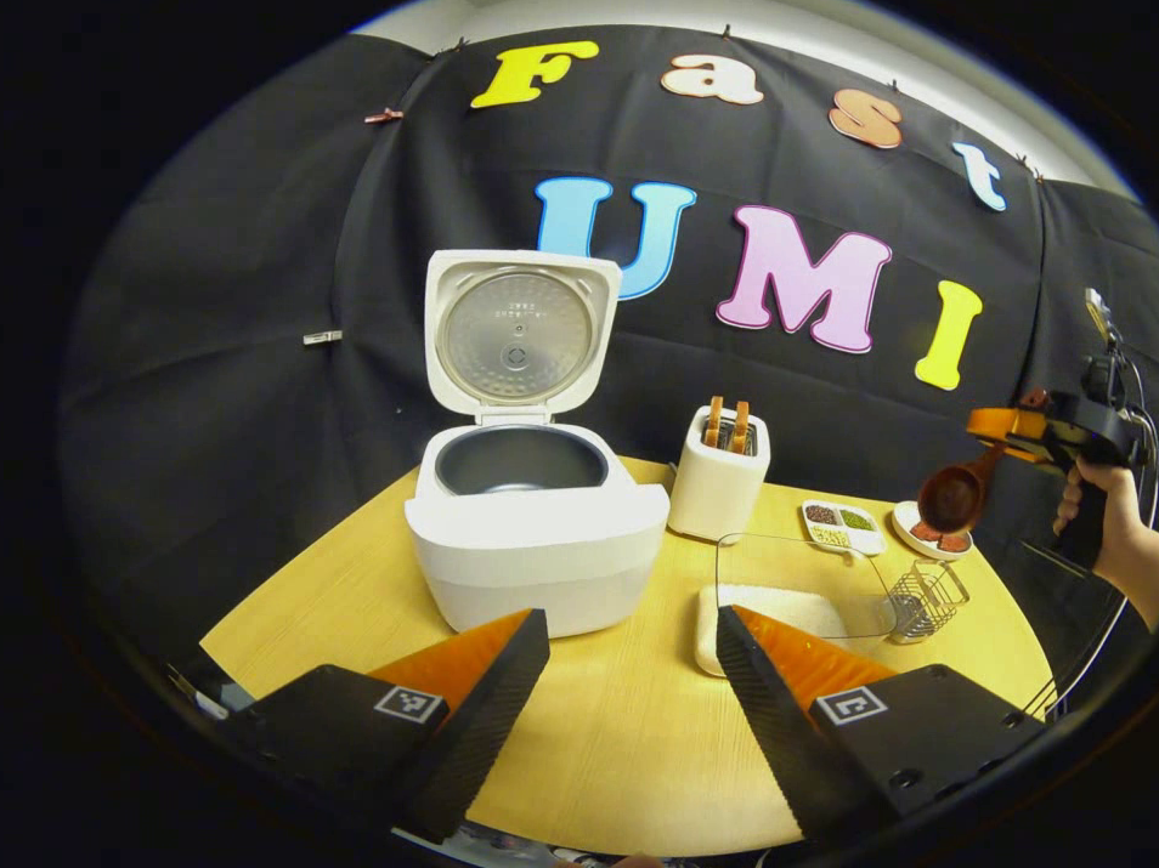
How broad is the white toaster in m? 0.123
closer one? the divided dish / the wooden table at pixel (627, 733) wooden table
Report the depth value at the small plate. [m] 0.614
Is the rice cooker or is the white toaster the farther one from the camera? white toaster
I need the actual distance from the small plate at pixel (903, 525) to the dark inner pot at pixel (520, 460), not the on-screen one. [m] 0.721
